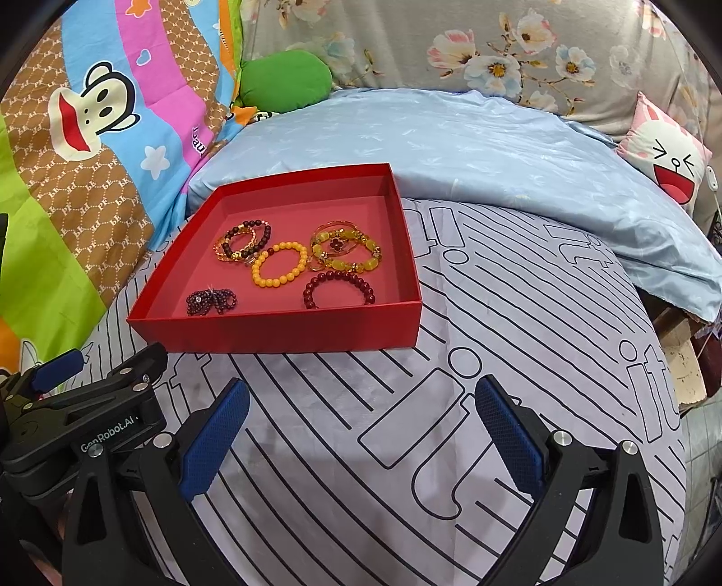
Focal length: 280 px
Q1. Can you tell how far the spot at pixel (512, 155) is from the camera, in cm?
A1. 38.8 cm.

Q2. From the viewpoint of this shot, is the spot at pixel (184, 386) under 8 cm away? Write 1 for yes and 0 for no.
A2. 0

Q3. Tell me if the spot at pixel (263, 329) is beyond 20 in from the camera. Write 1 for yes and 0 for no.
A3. 0

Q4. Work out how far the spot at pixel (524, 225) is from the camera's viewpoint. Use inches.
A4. 11.8 in.

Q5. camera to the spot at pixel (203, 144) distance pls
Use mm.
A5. 436 mm.

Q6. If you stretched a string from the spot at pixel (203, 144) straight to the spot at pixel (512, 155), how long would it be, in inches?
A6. 23.4 in.

